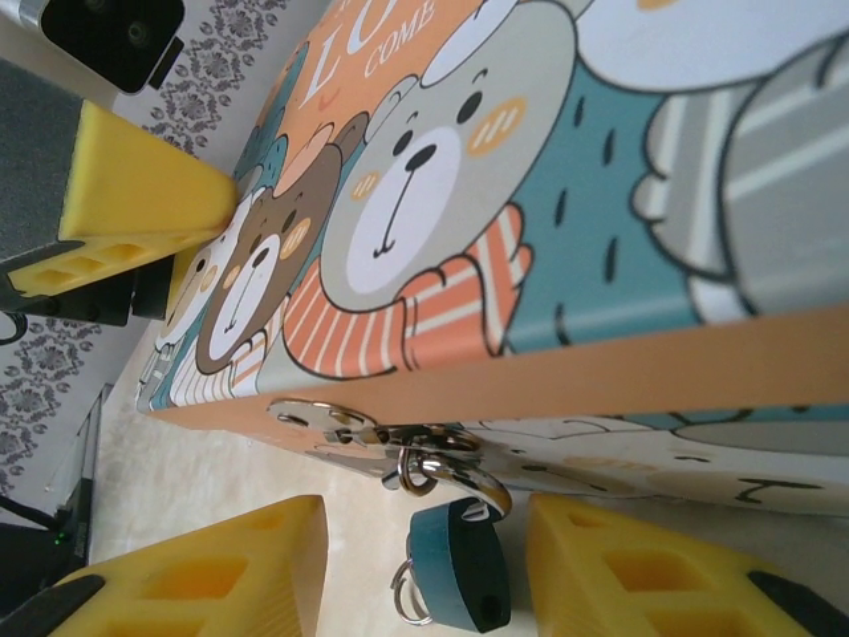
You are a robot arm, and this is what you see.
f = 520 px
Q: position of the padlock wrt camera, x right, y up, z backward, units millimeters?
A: [6, -47, -98]
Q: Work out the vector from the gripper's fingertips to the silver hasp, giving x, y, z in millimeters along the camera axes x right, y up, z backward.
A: [-12, 21, 18]
